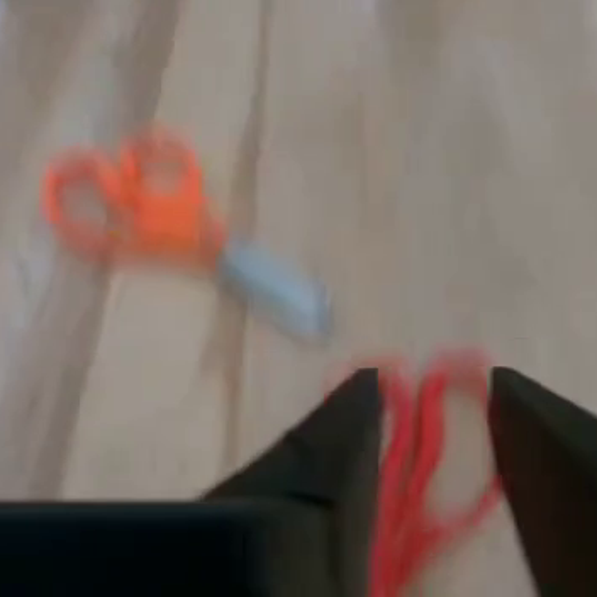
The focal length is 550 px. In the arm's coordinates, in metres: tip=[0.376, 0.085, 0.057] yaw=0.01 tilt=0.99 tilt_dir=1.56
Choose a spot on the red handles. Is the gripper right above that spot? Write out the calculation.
Red handles: at (419, 453)
Where the gripper would land: (408, 487)
Offset right in the picture ≈ 0.004 m
Offset up in the picture ≈ 0.011 m
Picture right, in the arm's axes = (cos(yaw), sin(yaw)) = (cos(0.01), sin(0.01)) = (1.000, 0.010)
Picture up, in the arm's axes = (-sin(yaw), cos(yaw)) = (-0.010, 1.000)
Move = offset right × picture right + offset up × picture up = 0.004 × (1.000, 0.010) + 0.011 × (-0.010, 1.000) = (0.004, 0.011) m
Goal = tip + move = (0.376, 0.085) + (0.004, 0.011) = (0.380, 0.096) m
Distance to move = √(0.004² + 0.011²) = 0.012 m
Lined up (within 0.02 m)? 0.012 < 0.02, so yes
